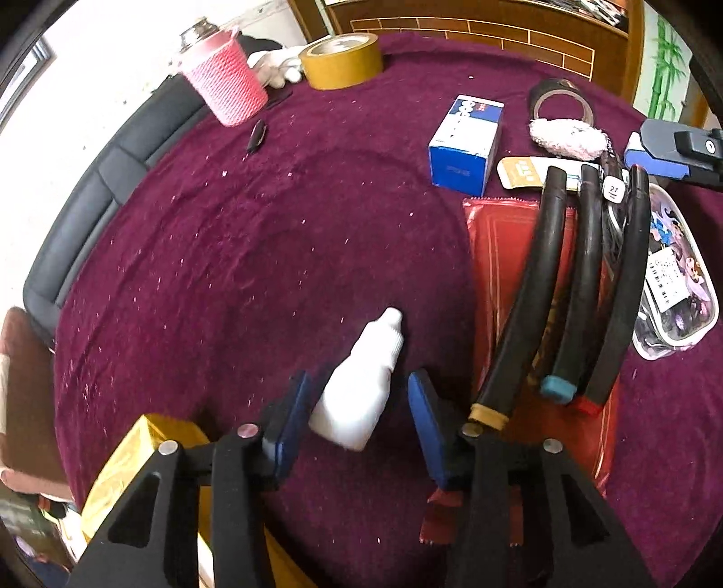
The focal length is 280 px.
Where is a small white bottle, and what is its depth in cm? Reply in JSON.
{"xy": [347, 411], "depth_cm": 10.5}
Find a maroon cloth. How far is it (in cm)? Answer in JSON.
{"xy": [237, 272], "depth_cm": 18.0}
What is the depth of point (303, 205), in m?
0.188
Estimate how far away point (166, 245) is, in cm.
22.8
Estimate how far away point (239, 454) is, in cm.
6.3
